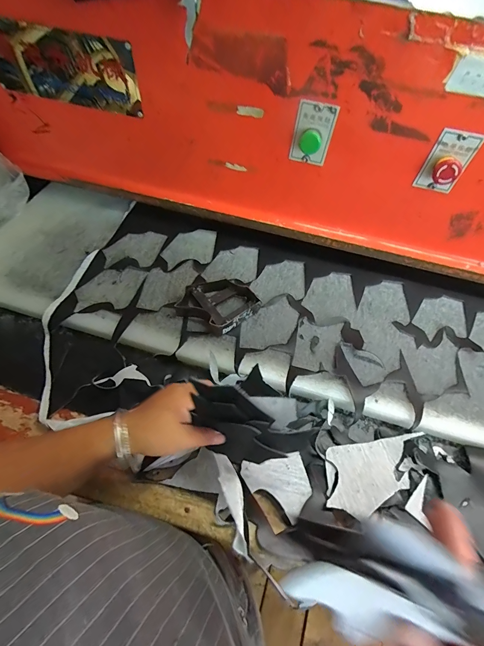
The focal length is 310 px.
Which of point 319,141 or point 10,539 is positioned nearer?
point 10,539

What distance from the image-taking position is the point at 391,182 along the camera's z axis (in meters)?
0.562

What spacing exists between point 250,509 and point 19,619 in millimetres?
286

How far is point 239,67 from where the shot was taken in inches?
17.40

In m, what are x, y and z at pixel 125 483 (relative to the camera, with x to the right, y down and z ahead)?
(-0.152, 0.209, 0.399)

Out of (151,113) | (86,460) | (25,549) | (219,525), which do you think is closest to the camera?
(25,549)

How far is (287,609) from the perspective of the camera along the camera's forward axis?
1040mm

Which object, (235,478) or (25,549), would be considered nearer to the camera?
(25,549)

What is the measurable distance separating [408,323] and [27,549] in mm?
632

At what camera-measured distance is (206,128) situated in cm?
70.5

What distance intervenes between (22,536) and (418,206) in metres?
0.689

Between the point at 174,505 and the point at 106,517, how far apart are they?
163 mm

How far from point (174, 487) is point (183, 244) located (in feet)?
1.524

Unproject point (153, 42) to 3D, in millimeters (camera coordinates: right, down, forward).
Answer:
(-146, -464, 507)

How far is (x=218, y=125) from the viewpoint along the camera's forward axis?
734mm

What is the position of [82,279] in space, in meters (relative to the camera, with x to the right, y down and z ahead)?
(-0.302, -0.082, 0.582)

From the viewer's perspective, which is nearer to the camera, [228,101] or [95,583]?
[95,583]

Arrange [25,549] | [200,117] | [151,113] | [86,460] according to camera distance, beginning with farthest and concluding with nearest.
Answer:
1. [200,117]
2. [151,113]
3. [86,460]
4. [25,549]

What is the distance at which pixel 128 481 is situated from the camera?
1.319ft

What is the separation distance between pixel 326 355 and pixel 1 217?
2.294ft

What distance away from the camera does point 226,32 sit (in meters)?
0.410

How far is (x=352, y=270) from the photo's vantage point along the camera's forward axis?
67.0cm

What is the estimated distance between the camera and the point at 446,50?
14.90 inches
